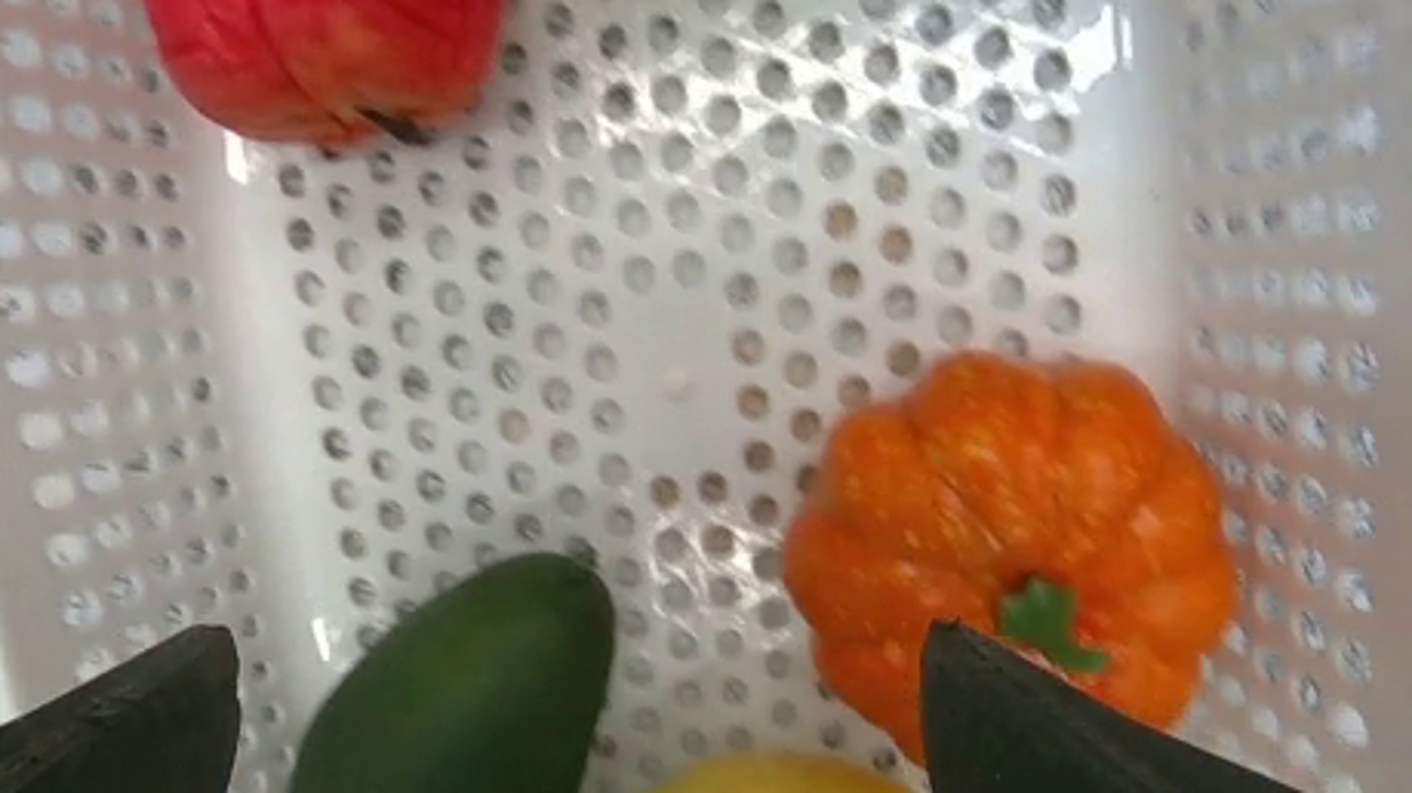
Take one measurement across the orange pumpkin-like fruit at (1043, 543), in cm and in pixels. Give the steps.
Real size ≈ 7.3 cm
Opposite edges: (785, 579), (1218, 519)
Size in pixels = √((1218 - 785)² + (579 - 519)²) = 437 px
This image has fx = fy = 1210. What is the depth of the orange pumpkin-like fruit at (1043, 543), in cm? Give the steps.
Depth = focal length · real size / size in pixels = 1210 · 7.3 / 437 = 20.2 cm
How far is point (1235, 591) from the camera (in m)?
0.209
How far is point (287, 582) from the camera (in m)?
0.285
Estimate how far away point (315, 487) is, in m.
0.282
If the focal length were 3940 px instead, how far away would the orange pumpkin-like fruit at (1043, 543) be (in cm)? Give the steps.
Depth = focal length · real size / size in pixels = 3940 · 7.3 / 437 = 65.8 cm
